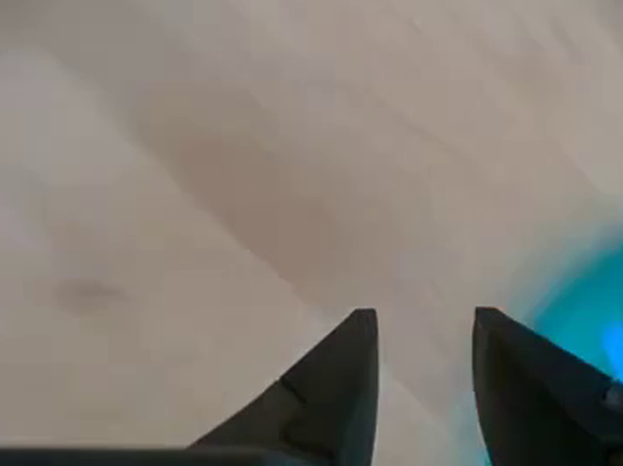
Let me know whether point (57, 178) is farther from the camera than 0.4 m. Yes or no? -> No
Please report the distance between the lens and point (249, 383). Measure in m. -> 0.184 m
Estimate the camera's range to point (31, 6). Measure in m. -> 0.158 m
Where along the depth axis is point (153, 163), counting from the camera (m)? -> 0.169 m
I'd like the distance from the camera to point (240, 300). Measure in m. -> 0.180 m
